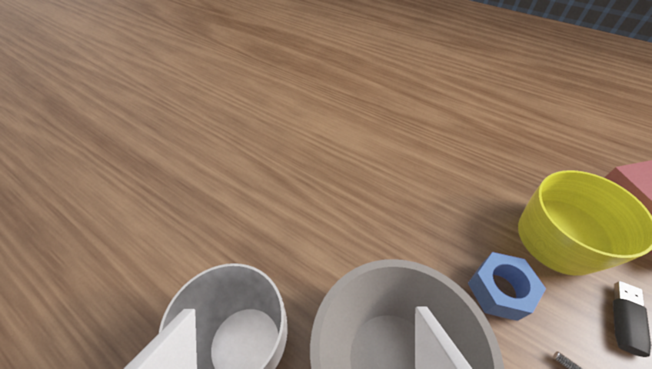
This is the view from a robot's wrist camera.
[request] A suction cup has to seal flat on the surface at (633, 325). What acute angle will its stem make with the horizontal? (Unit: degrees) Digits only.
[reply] 89
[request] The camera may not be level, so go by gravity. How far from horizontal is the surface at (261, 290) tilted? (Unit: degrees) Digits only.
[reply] 82
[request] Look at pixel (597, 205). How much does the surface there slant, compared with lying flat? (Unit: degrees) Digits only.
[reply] 83
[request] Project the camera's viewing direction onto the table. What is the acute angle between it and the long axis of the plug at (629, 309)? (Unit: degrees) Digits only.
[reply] 28
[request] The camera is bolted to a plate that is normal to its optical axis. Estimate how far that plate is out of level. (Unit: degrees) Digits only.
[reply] 38
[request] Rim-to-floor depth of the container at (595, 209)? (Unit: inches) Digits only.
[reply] 1
